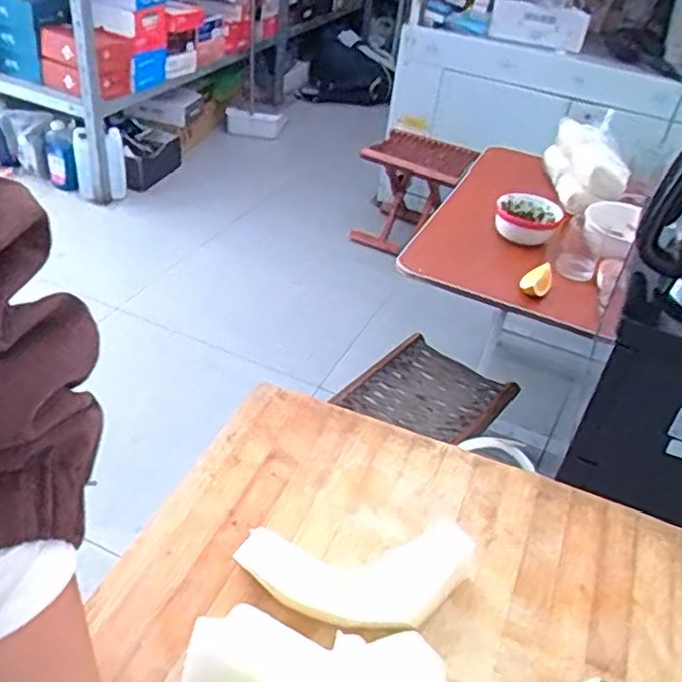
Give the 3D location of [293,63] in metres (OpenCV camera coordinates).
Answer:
(-0.185, -1.075, 2.691)

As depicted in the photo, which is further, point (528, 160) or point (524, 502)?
point (528, 160)

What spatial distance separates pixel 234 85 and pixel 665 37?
142.5 cm

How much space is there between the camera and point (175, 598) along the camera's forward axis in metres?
0.381

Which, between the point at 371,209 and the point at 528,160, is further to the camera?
the point at 371,209

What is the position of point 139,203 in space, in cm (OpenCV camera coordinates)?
(-64.6, -44.3, 223.0)

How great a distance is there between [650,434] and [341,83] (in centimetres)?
227.6

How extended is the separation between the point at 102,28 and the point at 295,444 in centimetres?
179.3

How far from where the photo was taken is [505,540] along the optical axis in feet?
1.412

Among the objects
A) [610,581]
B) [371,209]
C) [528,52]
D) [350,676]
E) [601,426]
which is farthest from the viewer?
[371,209]

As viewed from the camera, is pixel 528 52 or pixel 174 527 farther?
pixel 528 52

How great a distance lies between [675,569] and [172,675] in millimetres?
299

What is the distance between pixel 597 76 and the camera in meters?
1.868

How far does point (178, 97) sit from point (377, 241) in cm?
88.4

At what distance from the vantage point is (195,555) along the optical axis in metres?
0.400

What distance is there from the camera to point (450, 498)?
1.468 feet

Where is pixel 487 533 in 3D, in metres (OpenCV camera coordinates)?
(0.092, 0.120, 0.433)

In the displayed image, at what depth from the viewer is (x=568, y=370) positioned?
1722mm

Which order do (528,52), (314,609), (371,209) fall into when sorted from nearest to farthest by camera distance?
1. (314,609)
2. (528,52)
3. (371,209)

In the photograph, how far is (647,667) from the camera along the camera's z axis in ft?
1.213

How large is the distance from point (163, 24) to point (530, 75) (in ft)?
3.377

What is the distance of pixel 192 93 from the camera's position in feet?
7.605

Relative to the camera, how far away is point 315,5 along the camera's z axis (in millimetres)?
2628
